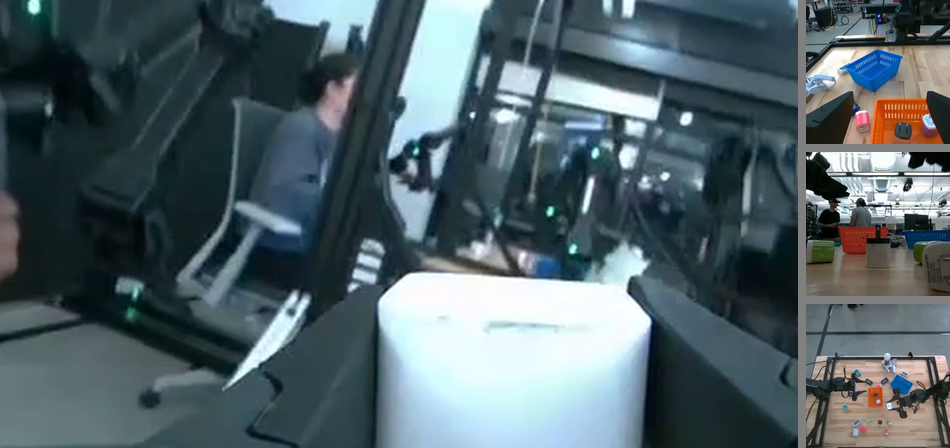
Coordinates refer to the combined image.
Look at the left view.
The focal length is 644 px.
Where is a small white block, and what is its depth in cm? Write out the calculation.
Pixel: (514, 421)
Opposite edges: (378, 417), (641, 436)
Apparent span = sqrt((641 - 378)^2 + (436 - 417)^2) = 264 px
Actual span ≈ 3.7 cm
Distance = focal length * actual span / apparent span = 644 * 3.7 / 264 = 9.0 cm
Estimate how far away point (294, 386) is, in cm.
7.0
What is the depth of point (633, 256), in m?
1.963
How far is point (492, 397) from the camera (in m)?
0.087
